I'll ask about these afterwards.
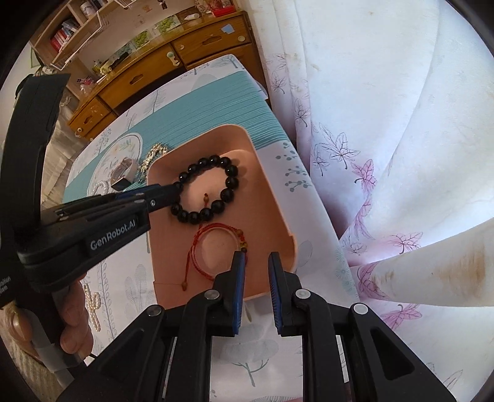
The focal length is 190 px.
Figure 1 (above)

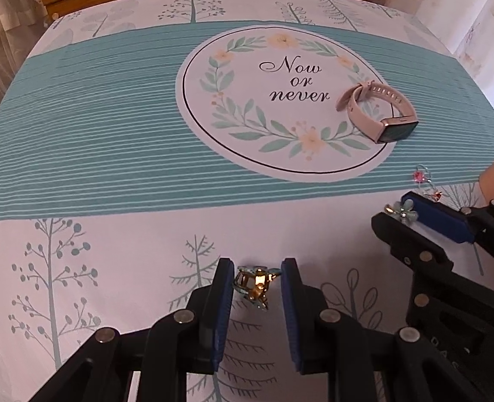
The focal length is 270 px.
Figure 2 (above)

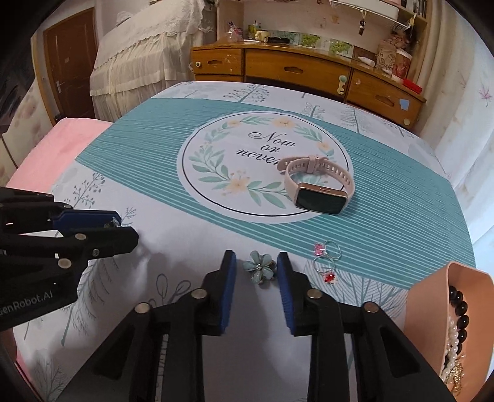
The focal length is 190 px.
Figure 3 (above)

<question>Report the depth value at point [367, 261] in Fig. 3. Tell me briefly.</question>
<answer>The depth is 131 mm.</answer>
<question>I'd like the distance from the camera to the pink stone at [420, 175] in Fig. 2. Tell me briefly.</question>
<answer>It's roughly 181 mm from the lens.</answer>
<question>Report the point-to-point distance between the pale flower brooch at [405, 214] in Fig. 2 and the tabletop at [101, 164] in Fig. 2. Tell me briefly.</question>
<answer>My estimate is 217 mm.</answer>
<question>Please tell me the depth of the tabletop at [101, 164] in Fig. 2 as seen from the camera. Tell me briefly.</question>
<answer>Roughly 167 mm from the viewpoint.</answer>
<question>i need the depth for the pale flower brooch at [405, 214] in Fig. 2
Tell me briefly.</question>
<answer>The pale flower brooch at [405, 214] in Fig. 2 sits about 160 mm away.</answer>
